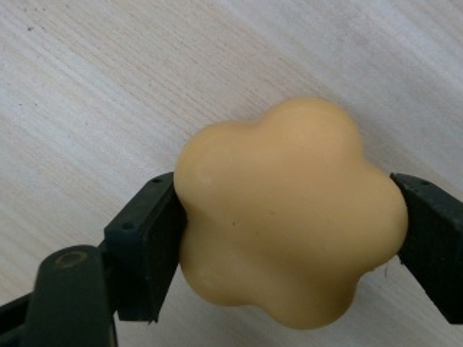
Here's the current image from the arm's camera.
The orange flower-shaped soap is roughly 5.5 cm across.
